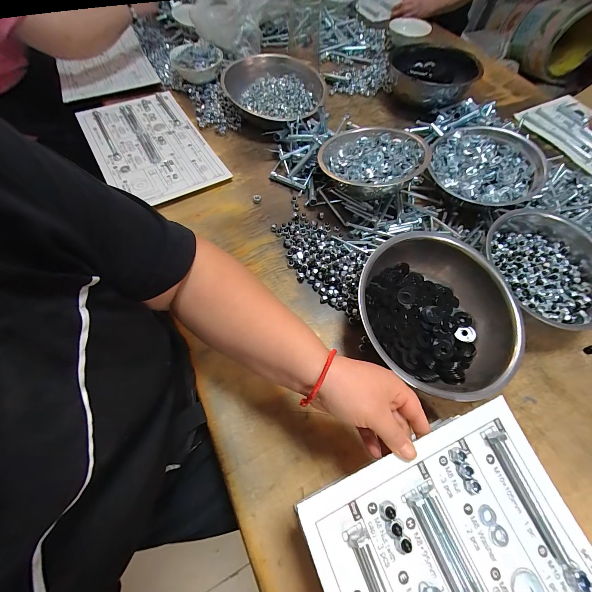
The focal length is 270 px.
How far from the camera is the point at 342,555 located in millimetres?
230

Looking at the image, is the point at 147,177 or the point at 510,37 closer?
the point at 147,177

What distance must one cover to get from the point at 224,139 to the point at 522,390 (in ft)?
2.60

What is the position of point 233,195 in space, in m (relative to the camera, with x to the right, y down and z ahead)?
(-0.139, -0.223, 0.603)

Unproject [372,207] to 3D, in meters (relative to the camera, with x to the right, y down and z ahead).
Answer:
(0.163, -0.187, 0.577)

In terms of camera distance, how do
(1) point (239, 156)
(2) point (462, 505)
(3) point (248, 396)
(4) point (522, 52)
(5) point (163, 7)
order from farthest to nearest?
(4) point (522, 52) → (5) point (163, 7) → (1) point (239, 156) → (3) point (248, 396) → (2) point (462, 505)

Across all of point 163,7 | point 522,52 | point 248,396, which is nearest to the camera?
point 248,396

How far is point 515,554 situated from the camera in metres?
0.24

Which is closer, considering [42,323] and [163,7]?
[42,323]

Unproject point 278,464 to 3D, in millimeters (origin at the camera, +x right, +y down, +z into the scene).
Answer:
(-24, 232, 375)

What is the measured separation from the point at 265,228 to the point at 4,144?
42.1 cm

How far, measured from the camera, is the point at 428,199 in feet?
2.02

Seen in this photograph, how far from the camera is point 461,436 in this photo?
0.28m

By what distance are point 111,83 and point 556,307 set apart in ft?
3.86

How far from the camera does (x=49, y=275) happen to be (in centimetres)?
17.1

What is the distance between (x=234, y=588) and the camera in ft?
2.82

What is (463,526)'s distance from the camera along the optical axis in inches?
9.79

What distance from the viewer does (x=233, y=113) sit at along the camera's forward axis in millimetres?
696

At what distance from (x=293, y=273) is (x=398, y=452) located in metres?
0.34

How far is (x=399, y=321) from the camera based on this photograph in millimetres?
457

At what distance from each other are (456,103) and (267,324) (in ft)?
2.77

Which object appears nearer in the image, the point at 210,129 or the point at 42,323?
the point at 42,323

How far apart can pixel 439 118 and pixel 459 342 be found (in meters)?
0.61
